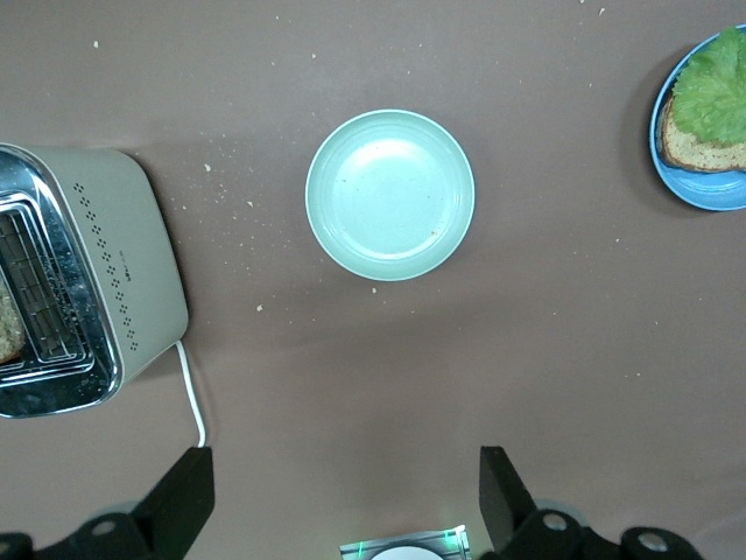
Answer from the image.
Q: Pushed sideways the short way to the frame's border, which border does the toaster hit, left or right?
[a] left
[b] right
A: [a]
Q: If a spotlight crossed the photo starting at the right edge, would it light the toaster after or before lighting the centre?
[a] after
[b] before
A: [a]
